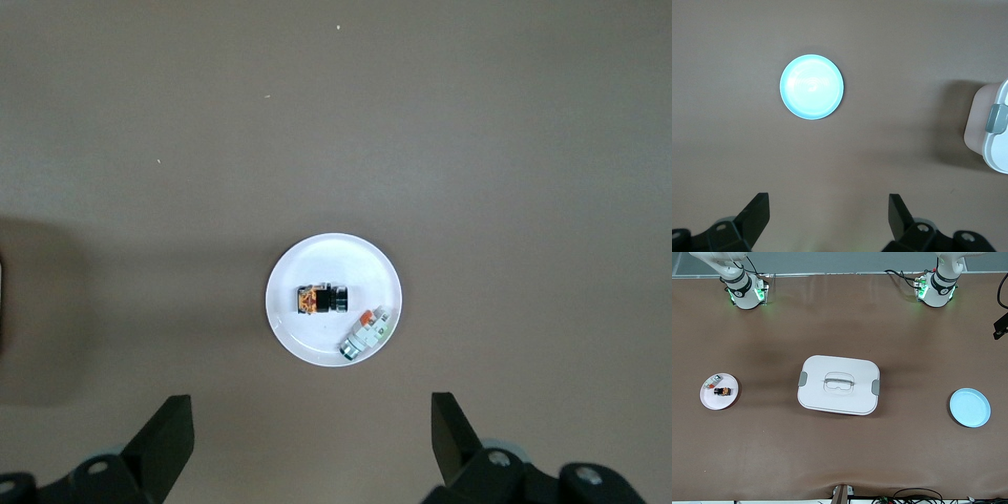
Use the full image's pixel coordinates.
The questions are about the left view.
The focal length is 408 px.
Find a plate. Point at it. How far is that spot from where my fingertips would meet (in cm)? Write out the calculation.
Where the fingertips would meet: pixel (311, 401), depth ≈ 16.4 cm
Plate: pixel (336, 263), depth ≈ 56.0 cm
Forward = object depth − fingertip depth = 56.0 − 16.4 = 39.6 cm
Right of the fingertips ≈ 0.8 cm
Down from the fingertips ≈ -4.7 cm
Total distance = √(forward² + right² + down²) = √(39.6² + 0.8² + (-4.7)²) = 39.9 cm
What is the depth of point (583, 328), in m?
0.590
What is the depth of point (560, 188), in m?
0.567
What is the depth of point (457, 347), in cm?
58.3
